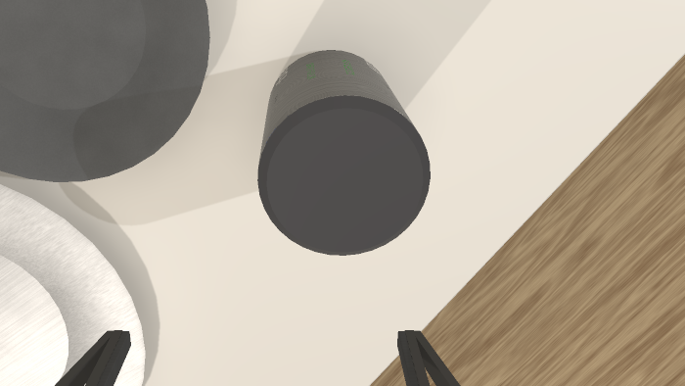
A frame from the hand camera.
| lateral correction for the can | 2.5 cm to the right |
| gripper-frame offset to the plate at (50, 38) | 13.2 cm to the left; 4.6 cm up; 20.2 cm forward |
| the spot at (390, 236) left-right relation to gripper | Right |
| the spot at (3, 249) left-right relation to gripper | Left |
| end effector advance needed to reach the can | 9.9 cm |
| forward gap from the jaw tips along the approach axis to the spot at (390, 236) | 10.0 cm |
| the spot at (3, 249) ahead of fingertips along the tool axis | 20.1 cm |
